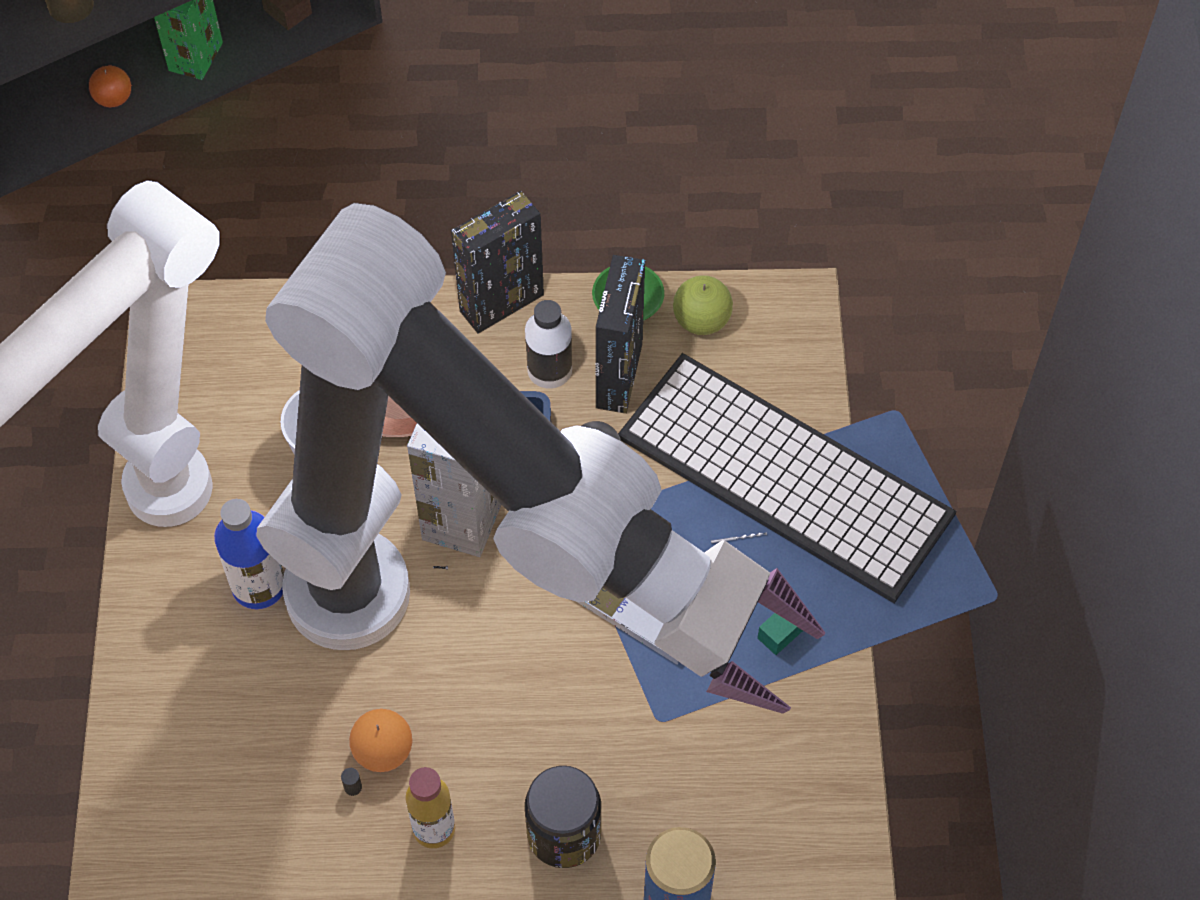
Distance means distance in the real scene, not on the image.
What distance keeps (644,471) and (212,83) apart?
84.52 inches

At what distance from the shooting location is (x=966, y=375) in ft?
11.15

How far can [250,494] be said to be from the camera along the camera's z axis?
2.32 m

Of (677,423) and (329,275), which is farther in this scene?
(677,423)

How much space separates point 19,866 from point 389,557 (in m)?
1.07

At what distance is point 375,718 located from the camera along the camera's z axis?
2.13m

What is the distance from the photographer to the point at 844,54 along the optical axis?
372.7cm

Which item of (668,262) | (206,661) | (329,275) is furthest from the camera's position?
(668,262)

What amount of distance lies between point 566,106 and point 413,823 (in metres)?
1.86

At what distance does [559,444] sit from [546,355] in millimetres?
599

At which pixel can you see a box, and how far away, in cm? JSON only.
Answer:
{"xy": [498, 261], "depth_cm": 233.3}

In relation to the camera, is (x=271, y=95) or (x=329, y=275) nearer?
(x=329, y=275)

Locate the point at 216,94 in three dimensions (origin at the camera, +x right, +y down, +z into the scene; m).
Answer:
(-0.666, -0.617, 3.671)

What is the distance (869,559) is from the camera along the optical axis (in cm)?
226.7

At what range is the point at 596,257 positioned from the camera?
3.51 m

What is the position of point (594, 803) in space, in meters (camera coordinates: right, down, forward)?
(-0.005, 0.341, 2.039)

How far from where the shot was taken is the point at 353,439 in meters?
1.85

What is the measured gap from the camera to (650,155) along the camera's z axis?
3.62 m
